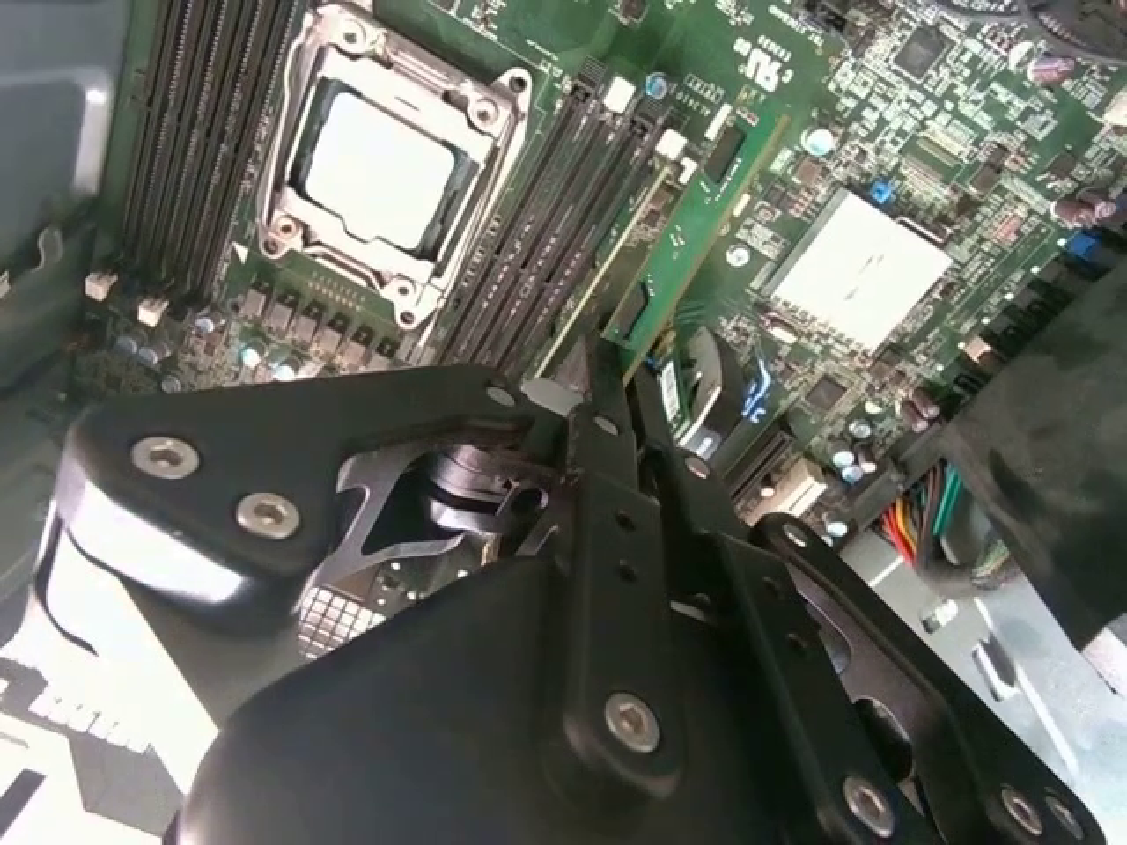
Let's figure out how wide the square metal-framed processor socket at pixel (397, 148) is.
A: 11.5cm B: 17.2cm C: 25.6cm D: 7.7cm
D
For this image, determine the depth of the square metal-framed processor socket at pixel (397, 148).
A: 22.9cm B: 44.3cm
A
